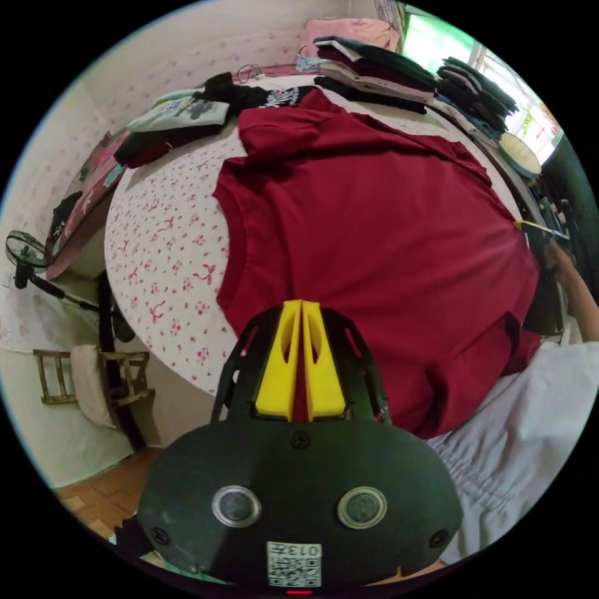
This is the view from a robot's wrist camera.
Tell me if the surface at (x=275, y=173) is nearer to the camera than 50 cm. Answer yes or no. yes
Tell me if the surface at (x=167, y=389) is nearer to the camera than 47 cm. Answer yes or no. no
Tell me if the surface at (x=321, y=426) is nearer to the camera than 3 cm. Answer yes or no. no
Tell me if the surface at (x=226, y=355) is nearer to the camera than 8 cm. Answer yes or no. no
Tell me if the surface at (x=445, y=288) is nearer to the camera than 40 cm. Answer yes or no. yes
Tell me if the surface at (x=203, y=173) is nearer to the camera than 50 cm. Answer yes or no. yes
